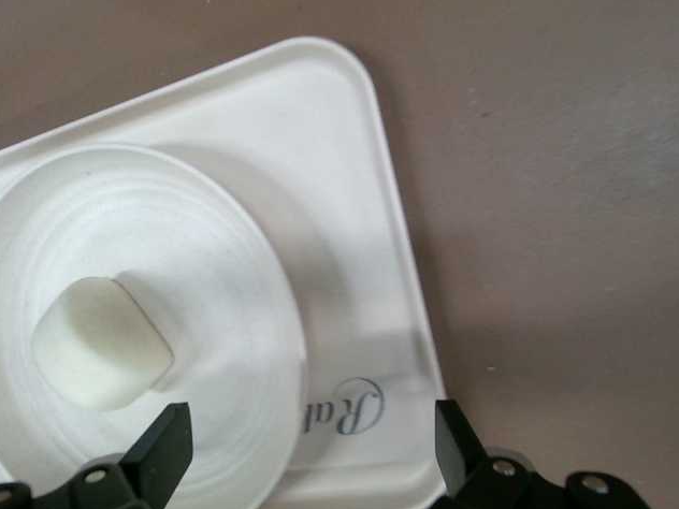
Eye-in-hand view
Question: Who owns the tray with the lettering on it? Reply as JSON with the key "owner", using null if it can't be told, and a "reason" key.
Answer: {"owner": null, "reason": "The photo can't show who owns the tray."}

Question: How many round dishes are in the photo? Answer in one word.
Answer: One

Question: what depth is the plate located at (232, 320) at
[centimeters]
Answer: 20.9 cm

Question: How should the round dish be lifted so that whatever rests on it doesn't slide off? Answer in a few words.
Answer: Keep it level and steady.

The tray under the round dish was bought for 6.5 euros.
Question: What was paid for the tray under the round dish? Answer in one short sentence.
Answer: The tray cost 6.5 euros.

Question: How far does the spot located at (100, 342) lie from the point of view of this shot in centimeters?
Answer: 18.3 cm

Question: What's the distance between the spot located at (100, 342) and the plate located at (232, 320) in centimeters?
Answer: 5.9 cm

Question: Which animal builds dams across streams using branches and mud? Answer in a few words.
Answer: The beaver

